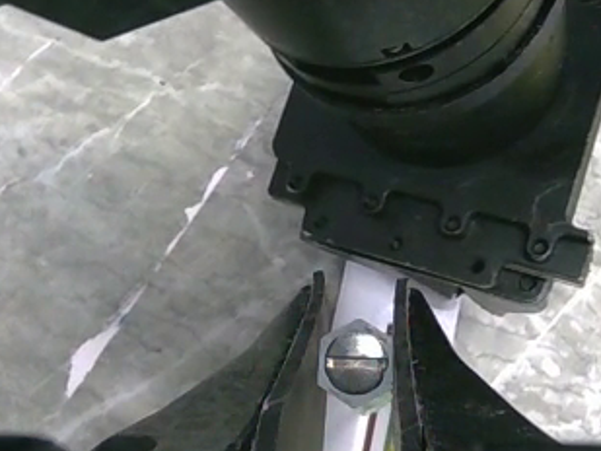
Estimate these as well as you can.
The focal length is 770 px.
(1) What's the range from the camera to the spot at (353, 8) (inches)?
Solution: 4.0
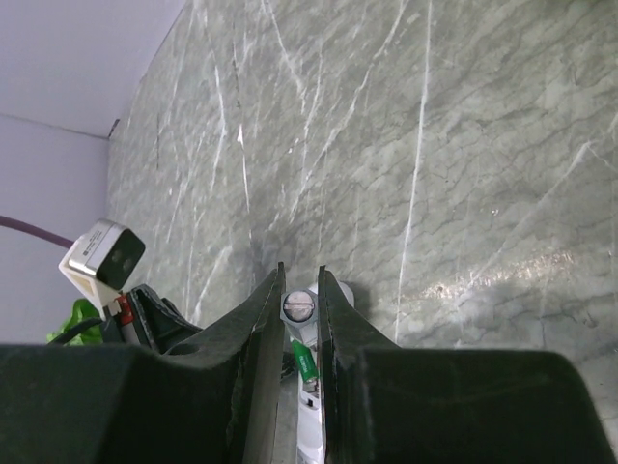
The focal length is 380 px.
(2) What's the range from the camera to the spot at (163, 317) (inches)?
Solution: 9.9
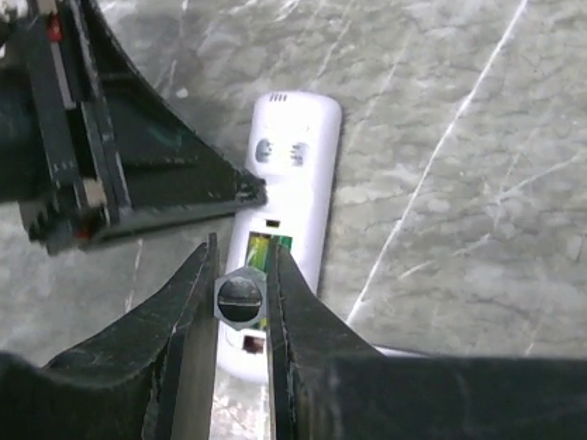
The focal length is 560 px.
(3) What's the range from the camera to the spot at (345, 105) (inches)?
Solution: 11.3
